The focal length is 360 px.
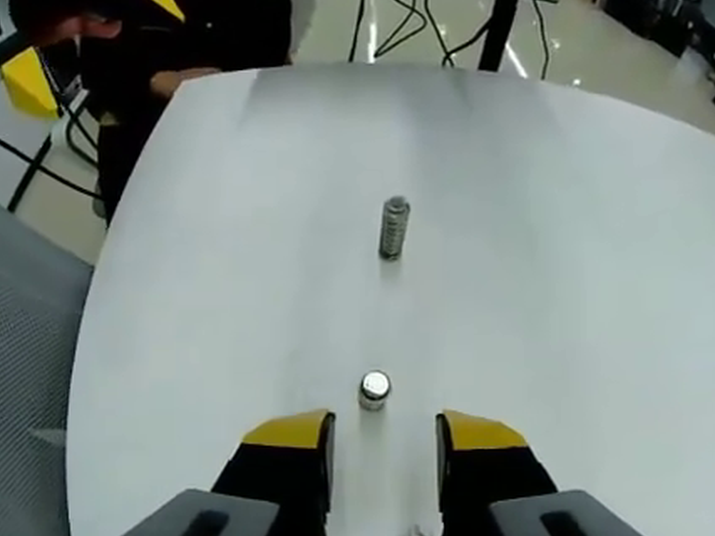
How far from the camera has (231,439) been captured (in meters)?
0.191

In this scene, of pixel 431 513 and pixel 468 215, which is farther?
pixel 468 215

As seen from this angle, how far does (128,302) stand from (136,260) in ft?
0.121

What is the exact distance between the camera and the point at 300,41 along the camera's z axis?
182.6cm

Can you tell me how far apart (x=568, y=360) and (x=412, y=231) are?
14.9cm

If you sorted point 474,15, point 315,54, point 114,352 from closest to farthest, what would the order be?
point 114,352 < point 315,54 < point 474,15

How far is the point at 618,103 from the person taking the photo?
1.198ft

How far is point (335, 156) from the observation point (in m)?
0.295

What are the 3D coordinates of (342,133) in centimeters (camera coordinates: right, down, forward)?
(-1.5, -12.4, 30.9)

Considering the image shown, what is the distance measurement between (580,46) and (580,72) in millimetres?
589

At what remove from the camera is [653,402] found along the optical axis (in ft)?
0.618

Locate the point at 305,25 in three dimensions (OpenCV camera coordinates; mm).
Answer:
(-360, -1569, 1902)

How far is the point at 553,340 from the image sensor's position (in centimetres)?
21.8

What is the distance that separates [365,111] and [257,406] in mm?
278

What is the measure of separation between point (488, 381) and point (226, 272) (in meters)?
0.194

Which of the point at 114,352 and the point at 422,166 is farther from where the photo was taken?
the point at 422,166

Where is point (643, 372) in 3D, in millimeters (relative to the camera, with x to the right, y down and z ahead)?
(222, 84, 201)

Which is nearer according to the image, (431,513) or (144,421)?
(431,513)

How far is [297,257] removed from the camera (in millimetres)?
250

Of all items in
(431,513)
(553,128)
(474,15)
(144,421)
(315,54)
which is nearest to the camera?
(431,513)

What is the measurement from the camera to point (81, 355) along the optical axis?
0.691ft

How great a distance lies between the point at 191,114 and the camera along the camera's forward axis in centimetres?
33.3

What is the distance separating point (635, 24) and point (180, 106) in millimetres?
4759
